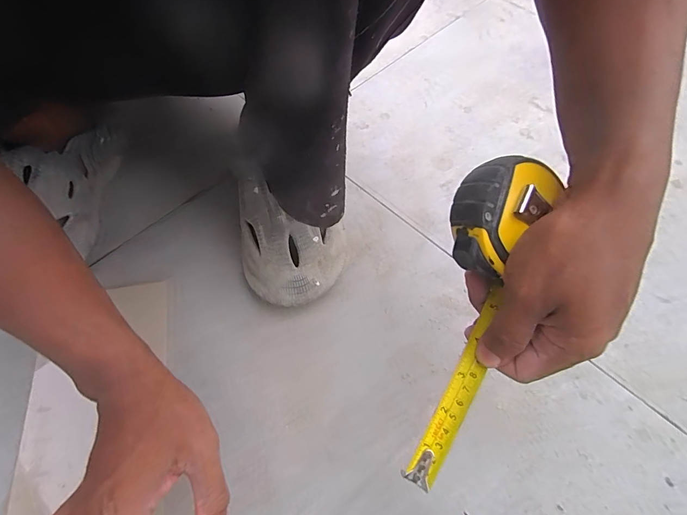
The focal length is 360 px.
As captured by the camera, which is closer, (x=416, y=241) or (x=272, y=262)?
(x=272, y=262)

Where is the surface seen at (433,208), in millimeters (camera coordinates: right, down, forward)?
(113, -64, 471)

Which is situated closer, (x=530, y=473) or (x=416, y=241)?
(x=530, y=473)

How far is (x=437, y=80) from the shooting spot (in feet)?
1.960

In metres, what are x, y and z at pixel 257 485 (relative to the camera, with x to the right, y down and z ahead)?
(-0.074, 0.192, 0.315)

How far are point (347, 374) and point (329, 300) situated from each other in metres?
0.078

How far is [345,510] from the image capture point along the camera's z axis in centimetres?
31.7

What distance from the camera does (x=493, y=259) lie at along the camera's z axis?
23.0cm

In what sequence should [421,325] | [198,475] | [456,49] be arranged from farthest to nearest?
[456,49]
[421,325]
[198,475]

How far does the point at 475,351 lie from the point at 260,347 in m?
0.209

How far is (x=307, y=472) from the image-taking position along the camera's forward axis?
32.6 centimetres

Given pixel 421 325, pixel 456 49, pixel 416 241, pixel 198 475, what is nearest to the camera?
pixel 198 475

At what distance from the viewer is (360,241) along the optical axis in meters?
0.437

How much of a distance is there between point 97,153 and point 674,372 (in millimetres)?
669

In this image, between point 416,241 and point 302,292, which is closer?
point 302,292

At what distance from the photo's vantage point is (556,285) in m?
0.201

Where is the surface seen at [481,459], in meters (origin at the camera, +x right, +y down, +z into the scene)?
(0.122, 0.181, 0.349)

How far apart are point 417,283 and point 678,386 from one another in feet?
0.915

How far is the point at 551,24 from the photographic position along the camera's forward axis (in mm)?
230

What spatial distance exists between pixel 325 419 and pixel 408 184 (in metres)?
0.306

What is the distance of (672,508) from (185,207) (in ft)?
1.916

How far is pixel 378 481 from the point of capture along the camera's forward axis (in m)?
0.330

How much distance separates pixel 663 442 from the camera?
0.382 metres
